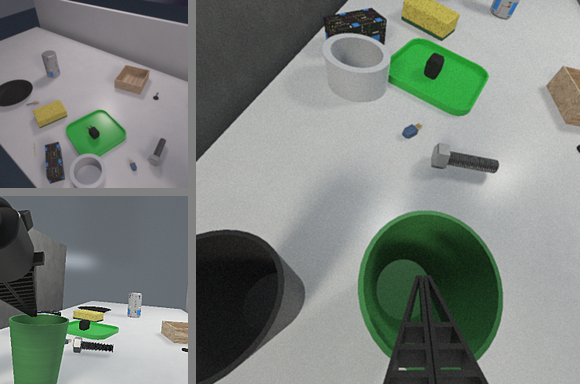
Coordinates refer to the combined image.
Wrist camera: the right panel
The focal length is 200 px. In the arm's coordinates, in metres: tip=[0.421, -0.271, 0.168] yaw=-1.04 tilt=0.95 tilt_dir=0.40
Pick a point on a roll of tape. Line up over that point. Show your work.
Roll of tape: pixel (357, 56)
Going straight down, the gripper lands at: (395, 289)
Offset right in the picture ≈ -0.076 m
Offset up in the picture ≈ 0.351 m
Picture right, in the arm's axes = (cos(yaw), sin(yaw)) = (cos(-1.04), sin(-1.04)) = (0.506, -0.862)
Picture up, in the arm's axes = (-sin(yaw), cos(yaw)) = (0.862, 0.506)
Move = offset right × picture right + offset up × picture up = -0.076 × (0.506, -0.862) + 0.351 × (0.862, 0.506) = (0.264, 0.243) m
Goal = tip + move = (0.421, -0.271) + (0.264, 0.243) = (0.685, -0.028) m
Length of the move = √(0.264² + 0.243²) = 0.359 m
Lined up before moving (within 0.02 m)? 0.359 ≥ 0.02, so no
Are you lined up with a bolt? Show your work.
Bolt: pixel (461, 160)
Going straight down, the gripper lands at: (395, 289)
Offset right in the picture ≈ 0.082 m
Offset up in the picture ≈ 0.156 m
Picture right, in the arm's axes = (cos(yaw), sin(yaw)) = (cos(-1.04), sin(-1.04)) = (0.506, -0.862)
Picture up, in the arm's axes = (-sin(yaw), cos(yaw)) = (0.862, 0.506)
Move = offset right × picture right + offset up × picture up = 0.082 × (0.506, -0.862) + 0.156 × (0.862, 0.506) = (0.176, 0.008) m
Goal = tip + move = (0.421, -0.271) + (0.176, 0.008) = (0.597, -0.263) m
Length of the move = √(0.176² + 0.008²) = 0.176 m
Lined up (within 0.02 m)? 0.176 ≥ 0.02, so no
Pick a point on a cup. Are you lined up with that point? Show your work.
Cup: pixel (449, 268)
Going straight down, the gripper lands at: (395, 289)
Offset right in the picture ≈ 0.039 m
Offset up in the picture ≈ 0.014 m
Picture right, in the arm's axes = (cos(yaw), sin(yaw)) = (cos(-1.04), sin(-1.04)) = (0.506, -0.862)
Picture up, in the arm's axes = (-sin(yaw), cos(yaw)) = (0.862, 0.506)
Move = offset right × picture right + offset up × picture up = 0.039 × (0.506, -0.862) + 0.014 × (0.862, 0.506) = (0.032, -0.027) m
Goal = tip + move = (0.421, -0.271) + (0.032, -0.027) = (0.453, -0.298) m
Length of the move = √(0.032² + (-0.027)²) = 0.042 m
Lined up (within 0.02 m)? 0.042 ≥ 0.02, so no
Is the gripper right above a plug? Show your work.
Plug: pixel (411, 130)
Going straight down, the gripper lands at: (395, 289)
Offset right in the picture ≈ 0.017 m
Offset up in the picture ≈ 0.209 m
Picture right, in the arm's axes = (cos(yaw), sin(yaw)) = (cos(-1.04), sin(-1.04)) = (0.506, -0.862)
Picture up, in the arm's axes = (-sin(yaw), cos(yaw)) = (0.862, 0.506)
Move = offset right × picture right + offset up × picture up = 0.017 × (0.506, -0.862) + 0.209 × (0.862, 0.506) = (0.189, 0.091) m
Goal = tip + move = (0.421, -0.271) + (0.189, 0.091) = (0.610, -0.180) m
Length of the move = √(0.189² + 0.091²) = 0.210 m
Lined up (within 0.02 m)? 0.210 ≥ 0.02, so no
